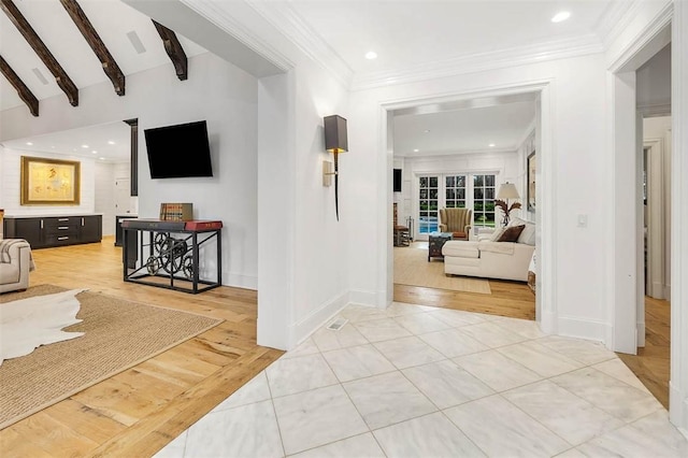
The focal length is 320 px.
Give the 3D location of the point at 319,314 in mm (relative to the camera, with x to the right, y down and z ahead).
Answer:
(-222, 784, 2893)

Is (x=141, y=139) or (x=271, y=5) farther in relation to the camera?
(x=141, y=139)

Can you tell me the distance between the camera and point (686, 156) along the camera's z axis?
60.3 inches

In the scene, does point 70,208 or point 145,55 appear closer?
point 145,55

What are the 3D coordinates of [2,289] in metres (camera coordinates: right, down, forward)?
(-4.12, 0.73, 3.81)

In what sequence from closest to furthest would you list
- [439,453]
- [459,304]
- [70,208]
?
[439,453], [459,304], [70,208]

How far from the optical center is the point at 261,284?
2.53 m

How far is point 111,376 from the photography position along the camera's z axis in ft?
6.78

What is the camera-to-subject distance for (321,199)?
292 centimetres

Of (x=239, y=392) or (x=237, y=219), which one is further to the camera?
(x=237, y=219)

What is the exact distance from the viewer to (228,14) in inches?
72.6

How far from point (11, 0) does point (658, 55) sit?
787cm

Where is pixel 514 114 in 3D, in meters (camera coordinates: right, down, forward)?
(2.99, -2.01, 5.54)

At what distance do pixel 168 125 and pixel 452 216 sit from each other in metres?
6.78

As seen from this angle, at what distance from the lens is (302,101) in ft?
8.48

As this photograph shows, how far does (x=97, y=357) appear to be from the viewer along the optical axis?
7.59ft

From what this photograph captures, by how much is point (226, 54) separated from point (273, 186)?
0.94 m

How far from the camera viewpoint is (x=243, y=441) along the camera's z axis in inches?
58.6

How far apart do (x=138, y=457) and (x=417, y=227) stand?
9.16 meters

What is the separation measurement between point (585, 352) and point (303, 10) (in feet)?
10.9

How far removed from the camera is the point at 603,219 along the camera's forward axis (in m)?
2.57

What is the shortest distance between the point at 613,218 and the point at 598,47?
4.58 ft

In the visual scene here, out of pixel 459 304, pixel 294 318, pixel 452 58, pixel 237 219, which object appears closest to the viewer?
pixel 294 318
